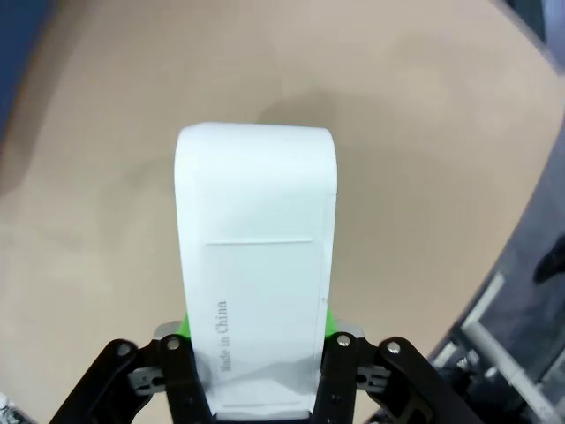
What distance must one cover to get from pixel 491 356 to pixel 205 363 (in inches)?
47.11

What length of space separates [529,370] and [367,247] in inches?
73.23

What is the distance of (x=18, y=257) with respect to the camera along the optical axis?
20.0cm

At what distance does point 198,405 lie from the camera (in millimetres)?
74

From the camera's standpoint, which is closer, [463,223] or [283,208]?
[283,208]

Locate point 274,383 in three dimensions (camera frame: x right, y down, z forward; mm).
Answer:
(-3, 60, 106)

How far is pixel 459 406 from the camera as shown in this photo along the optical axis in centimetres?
7.2

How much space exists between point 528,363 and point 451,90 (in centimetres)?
182.4

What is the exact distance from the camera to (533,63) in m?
0.171

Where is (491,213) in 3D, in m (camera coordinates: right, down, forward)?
(0.150, -0.003, 0.198)

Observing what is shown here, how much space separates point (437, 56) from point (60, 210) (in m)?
0.280

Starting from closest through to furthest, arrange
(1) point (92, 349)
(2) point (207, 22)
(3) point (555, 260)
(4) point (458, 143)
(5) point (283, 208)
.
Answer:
(5) point (283, 208), (2) point (207, 22), (4) point (458, 143), (1) point (92, 349), (3) point (555, 260)

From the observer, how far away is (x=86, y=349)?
0.219 m

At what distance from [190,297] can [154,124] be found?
0.129 m

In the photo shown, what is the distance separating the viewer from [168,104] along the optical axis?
0.178 m

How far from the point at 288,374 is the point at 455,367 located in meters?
1.334

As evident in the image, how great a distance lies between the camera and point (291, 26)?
0.168m

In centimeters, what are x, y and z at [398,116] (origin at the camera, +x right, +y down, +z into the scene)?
(7.1, -6.3, 18.3)

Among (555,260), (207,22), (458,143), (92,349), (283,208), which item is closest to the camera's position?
(283,208)

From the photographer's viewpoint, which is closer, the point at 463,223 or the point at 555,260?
the point at 463,223

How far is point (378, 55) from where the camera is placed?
173 millimetres

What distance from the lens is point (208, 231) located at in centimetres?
9.0
